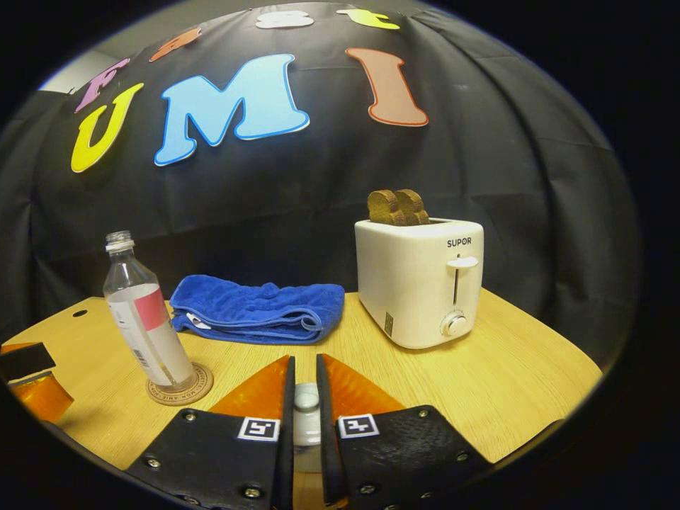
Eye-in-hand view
[INFO] nearer the camera, the spot at pixel (465, 387) or the spot at pixel (433, 188): spot at pixel (465, 387)
[INFO] nearer the camera, the spot at pixel (400, 267) or the spot at pixel (224, 142): spot at pixel (400, 267)
[INFO] nearer the camera, the spot at pixel (151, 229) or the spot at pixel (389, 362): spot at pixel (389, 362)
[INFO] the spot at pixel (264, 358) observed depth (millimetres): 236
[INFO] the spot at pixel (389, 362) / the spot at pixel (224, 142) distance (millimetres): 503
